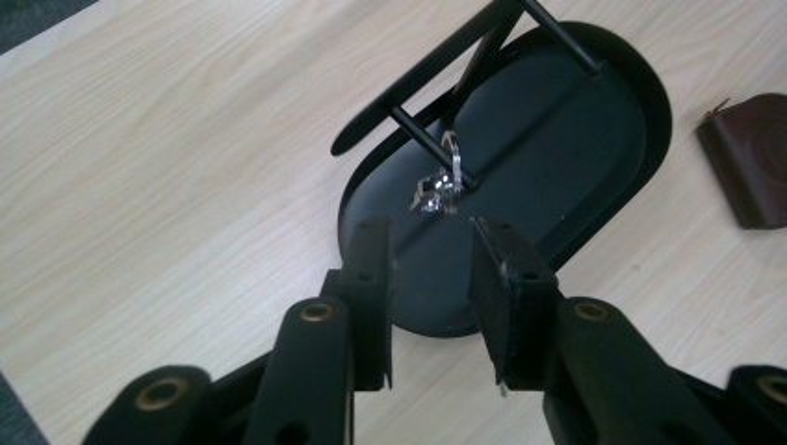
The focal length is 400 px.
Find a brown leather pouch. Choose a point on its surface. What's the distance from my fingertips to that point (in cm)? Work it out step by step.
Where the fingertips would meet: at (428, 249), depth ≈ 11.4 cm
Brown leather pouch: at (741, 130), depth ≈ 32.4 cm
Ahead = object depth − fingertip depth = 32.4 − 11.4 = 21.0 cm
Right of the fingertips ≈ 27.2 cm
Down from the fingertips ≈ -8.2 cm
Total distance = √(ahead² + right² + down²) = √(21.0² + 27.2² + (-8.2)²) = 35.3 cm
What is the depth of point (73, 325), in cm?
28.1
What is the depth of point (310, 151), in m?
0.318
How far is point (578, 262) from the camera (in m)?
0.320
